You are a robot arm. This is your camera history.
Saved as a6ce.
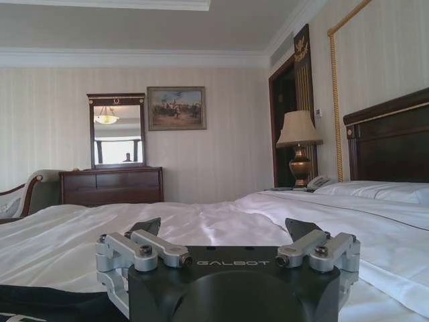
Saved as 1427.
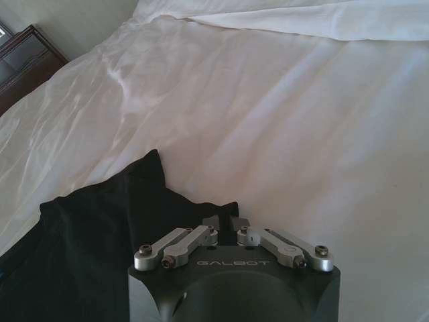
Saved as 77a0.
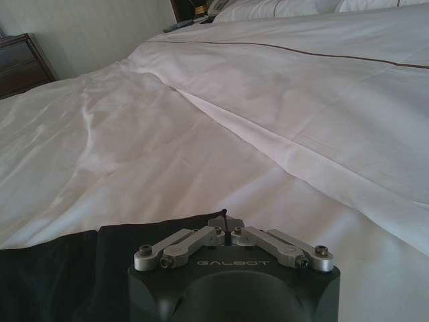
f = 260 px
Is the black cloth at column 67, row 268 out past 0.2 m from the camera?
yes

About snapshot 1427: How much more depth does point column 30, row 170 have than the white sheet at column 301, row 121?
~0.29 m

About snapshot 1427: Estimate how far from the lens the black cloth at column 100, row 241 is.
~0.28 m

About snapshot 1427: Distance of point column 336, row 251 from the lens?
~0.16 m

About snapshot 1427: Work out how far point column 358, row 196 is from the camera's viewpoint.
~0.17 m

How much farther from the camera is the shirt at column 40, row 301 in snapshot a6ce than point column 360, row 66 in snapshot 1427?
0.13 m

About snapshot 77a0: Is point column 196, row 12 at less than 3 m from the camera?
yes

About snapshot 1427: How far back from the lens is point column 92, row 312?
~0.22 m

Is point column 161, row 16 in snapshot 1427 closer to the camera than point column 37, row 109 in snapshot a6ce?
yes

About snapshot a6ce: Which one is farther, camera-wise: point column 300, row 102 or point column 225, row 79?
point column 225, row 79

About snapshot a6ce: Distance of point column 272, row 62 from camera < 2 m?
no

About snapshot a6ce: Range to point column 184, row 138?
~3.61 m

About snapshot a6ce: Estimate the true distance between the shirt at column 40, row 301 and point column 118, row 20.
~3.11 m

